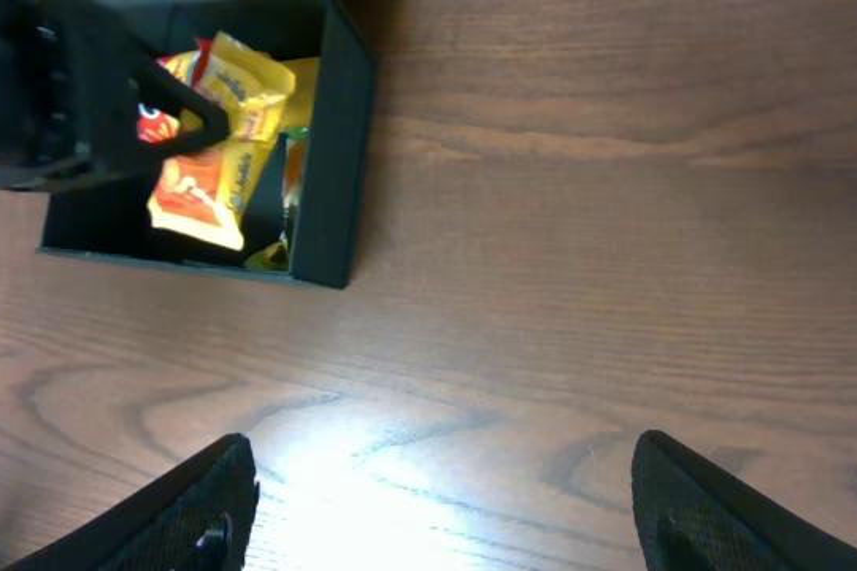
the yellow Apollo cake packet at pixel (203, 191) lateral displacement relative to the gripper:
left 12.7 centimetres
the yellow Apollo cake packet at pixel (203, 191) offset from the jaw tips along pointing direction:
19.9 centimetres
